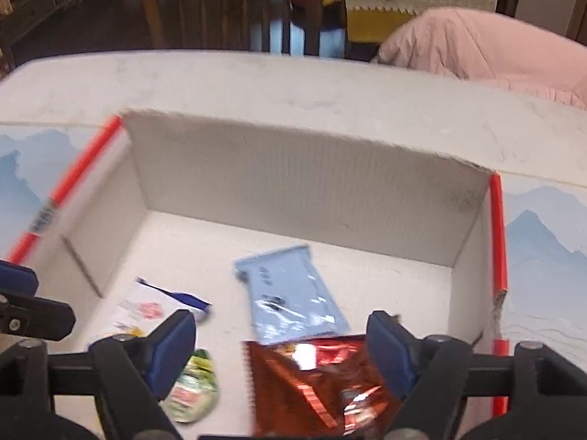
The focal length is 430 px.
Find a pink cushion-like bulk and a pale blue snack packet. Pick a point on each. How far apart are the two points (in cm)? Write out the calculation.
Pink cushion-like bulk: pixel (496, 50), depth ≈ 60.8 cm
Pale blue snack packet: pixel (292, 305), depth ≈ 28.2 cm
Difference in the image plane ≈ 48.7 cm
Depth difference = 60.8 − 28.2 = 32.6 cm
Distance = √(difference in the image plane² + depth difference²) = √(48.7² + 32.6²) = 58.6 cm
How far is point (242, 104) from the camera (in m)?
0.48
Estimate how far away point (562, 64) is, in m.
0.55
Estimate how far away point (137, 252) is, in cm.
34.7
